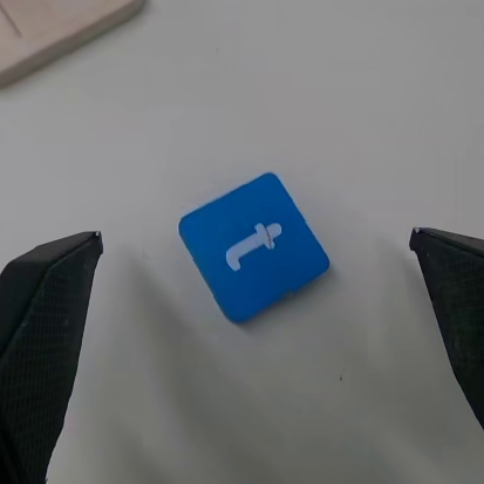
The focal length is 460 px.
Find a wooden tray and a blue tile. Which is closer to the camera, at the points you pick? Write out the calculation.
Wooden tray: at (11, 15), depth ≈ 14.1 cm
Blue tile: at (253, 246), depth ≈ 11.1 cm
Comparison: 11.1 < 14.1
Answer: blue tile
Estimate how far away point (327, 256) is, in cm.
11.1
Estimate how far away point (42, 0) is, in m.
0.143
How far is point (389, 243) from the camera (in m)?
0.123
